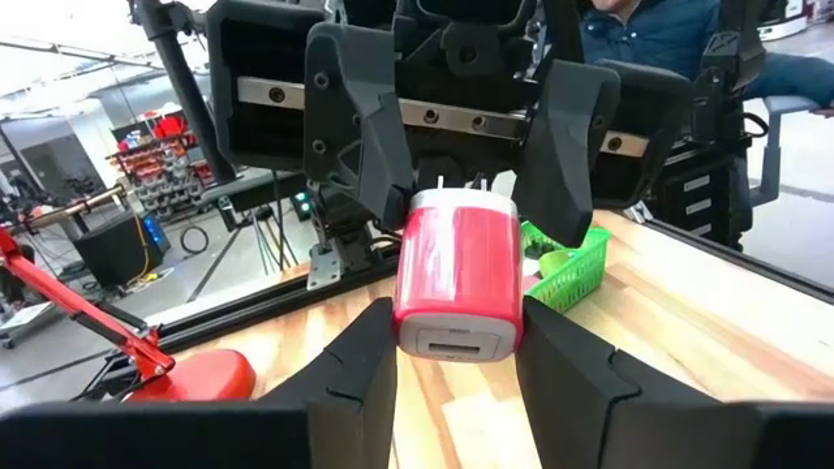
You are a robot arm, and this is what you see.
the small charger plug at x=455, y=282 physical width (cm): 3
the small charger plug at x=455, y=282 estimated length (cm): 4
